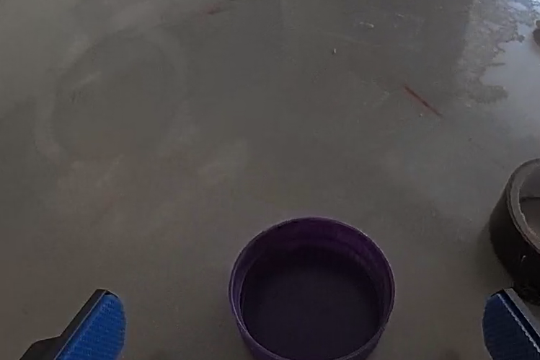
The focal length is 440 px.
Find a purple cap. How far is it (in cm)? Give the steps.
Pixel: (312, 283)
Edge pixels: (237, 323), (390, 272)
Span in pixels = sqrt((390 - 237)^2 + (323 - 272)^2) = 161 px
Real span ≈ 4.7 cm
Distance from the camera = focal length * real span / span in pixels = 440 * 4.7 / 161 = 12.8 cm
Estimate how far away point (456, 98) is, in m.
0.19
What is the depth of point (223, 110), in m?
0.19
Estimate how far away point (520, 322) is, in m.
0.09
